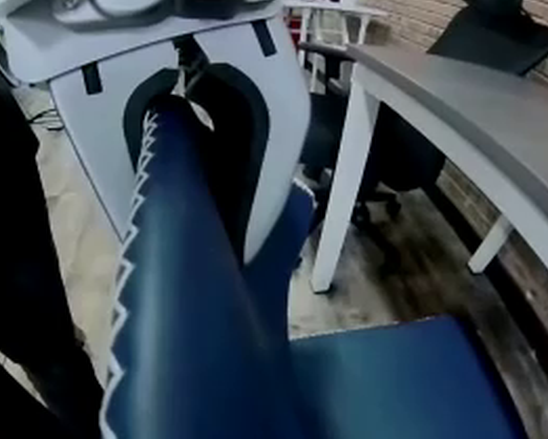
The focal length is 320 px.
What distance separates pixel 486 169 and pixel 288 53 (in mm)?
317

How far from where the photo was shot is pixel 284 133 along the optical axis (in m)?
0.138

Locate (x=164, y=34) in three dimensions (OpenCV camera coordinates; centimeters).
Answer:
(-3.8, -7.0, 10.9)

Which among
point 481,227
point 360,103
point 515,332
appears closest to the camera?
point 360,103

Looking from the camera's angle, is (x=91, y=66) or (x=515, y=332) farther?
(x=515, y=332)

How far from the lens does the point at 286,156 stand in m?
0.142

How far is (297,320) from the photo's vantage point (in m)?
0.962

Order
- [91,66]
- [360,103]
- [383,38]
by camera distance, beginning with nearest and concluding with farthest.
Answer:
[91,66] → [360,103] → [383,38]

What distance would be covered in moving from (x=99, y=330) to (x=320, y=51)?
49.51 inches

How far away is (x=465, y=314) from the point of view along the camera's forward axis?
1.034 meters

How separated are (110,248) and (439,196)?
1.510m

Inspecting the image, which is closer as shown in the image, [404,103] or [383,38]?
[404,103]

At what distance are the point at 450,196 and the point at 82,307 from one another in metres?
1.609

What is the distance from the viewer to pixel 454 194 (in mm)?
1402

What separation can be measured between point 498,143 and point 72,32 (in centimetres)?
37.5

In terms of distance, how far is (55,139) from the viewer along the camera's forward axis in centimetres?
193.3

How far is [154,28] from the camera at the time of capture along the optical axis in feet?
0.351

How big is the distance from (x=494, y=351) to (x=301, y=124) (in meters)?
1.176

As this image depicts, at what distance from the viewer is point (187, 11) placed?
0.108 m

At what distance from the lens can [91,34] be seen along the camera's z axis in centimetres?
9.9

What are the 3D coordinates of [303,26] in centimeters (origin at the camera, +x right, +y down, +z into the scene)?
(17.6, -108.0, 170.9)

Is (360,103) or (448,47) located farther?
(448,47)

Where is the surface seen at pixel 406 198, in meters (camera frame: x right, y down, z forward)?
(0.651, -0.117, 1.547)
